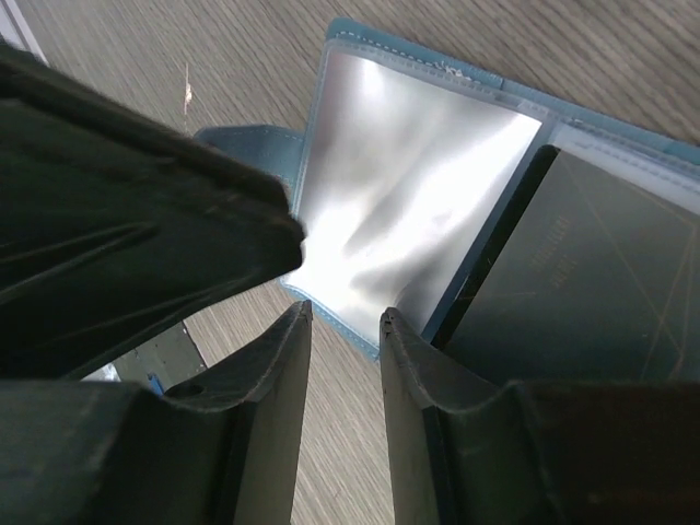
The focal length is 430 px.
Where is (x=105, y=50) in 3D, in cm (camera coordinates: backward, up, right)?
(-25.2, 12.6, -14.6)

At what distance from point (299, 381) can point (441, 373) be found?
0.145ft

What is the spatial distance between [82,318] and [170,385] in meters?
0.20

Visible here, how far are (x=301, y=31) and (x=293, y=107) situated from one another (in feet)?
0.09

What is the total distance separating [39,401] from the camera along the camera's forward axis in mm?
34

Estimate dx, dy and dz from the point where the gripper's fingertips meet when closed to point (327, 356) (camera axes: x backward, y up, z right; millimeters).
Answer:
(-29, -21, -7)

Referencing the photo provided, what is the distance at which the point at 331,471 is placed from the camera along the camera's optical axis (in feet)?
0.62

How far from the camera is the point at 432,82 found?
0.398ft

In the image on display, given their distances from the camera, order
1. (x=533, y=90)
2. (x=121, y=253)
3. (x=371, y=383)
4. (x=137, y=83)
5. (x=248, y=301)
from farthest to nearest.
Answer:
(x=137, y=83), (x=248, y=301), (x=371, y=383), (x=533, y=90), (x=121, y=253)

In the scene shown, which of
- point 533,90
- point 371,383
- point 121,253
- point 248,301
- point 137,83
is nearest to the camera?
point 121,253

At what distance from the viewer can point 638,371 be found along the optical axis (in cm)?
9.8

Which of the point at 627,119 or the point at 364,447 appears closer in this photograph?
the point at 627,119

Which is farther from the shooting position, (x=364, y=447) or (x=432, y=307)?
(x=364, y=447)

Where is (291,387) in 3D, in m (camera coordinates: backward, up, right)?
(-0.100, -0.029, -0.014)

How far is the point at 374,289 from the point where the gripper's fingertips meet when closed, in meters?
0.01

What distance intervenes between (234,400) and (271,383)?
0.01 metres

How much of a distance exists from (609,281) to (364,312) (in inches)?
3.15

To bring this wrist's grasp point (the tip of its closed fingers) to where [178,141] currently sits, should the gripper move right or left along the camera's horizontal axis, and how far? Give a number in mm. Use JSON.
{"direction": "left", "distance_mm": 36}

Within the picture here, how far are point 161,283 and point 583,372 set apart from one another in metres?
0.10

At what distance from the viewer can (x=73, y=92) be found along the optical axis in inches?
3.37

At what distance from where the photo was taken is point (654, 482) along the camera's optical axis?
3.0 cm

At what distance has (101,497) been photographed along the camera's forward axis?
32mm

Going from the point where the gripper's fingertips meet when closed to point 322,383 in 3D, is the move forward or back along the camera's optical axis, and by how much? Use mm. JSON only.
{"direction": "forward", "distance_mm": 34}

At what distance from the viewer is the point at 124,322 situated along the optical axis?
9.5 cm

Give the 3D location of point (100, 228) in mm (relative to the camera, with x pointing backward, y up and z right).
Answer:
(-82, 7, -49)

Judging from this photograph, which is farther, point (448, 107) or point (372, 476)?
point (372, 476)

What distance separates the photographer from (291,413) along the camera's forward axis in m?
0.10
